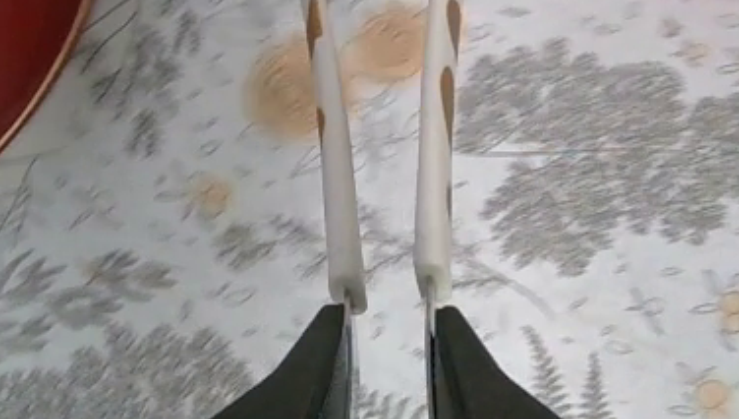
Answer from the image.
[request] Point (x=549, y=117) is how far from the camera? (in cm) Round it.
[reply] Approximately 32 cm.
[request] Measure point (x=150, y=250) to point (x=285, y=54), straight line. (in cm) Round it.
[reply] Approximately 9 cm.
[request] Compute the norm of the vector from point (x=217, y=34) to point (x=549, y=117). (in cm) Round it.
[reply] Approximately 13 cm.
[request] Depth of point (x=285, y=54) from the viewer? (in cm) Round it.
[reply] Approximately 32 cm.
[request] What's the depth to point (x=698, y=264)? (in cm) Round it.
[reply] Approximately 32 cm.
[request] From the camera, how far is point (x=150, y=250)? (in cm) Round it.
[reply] Approximately 32 cm.
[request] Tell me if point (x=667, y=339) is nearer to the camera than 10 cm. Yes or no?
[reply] No.
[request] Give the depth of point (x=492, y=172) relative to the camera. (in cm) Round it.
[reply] Approximately 32 cm.
